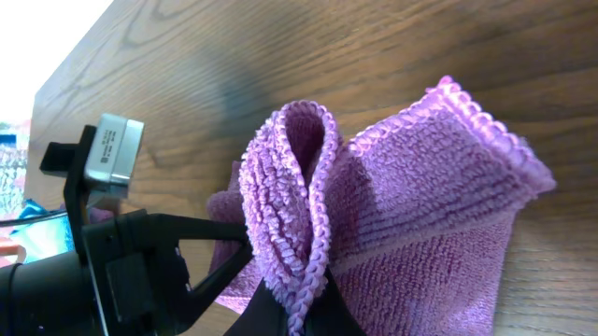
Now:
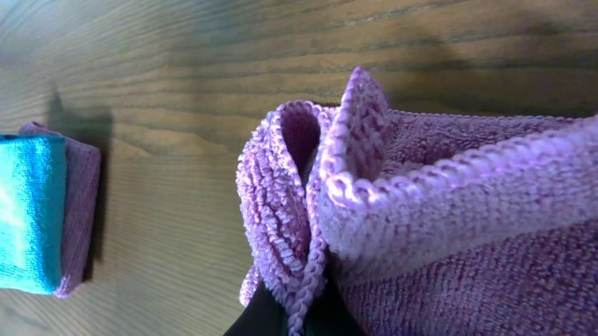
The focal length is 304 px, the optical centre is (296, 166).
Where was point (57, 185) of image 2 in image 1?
hidden
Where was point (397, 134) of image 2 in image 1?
hidden
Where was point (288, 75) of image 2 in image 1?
[215, 151]
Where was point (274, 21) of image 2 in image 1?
[207, 119]
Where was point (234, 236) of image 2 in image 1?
[194, 259]
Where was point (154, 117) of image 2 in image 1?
[146, 185]
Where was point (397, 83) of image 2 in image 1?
hidden
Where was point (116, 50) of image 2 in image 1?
hidden
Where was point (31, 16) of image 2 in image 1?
[68, 121]
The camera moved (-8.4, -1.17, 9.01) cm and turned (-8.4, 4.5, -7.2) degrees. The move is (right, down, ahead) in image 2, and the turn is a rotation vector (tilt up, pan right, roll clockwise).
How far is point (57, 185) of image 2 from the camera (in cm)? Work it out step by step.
Match in image 1: hidden, so can't triangulate
Depth by eye: about 24.7 cm
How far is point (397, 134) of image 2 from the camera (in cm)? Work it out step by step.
Match in image 1: hidden, so can't triangulate
Depth by eye: about 11.9 cm
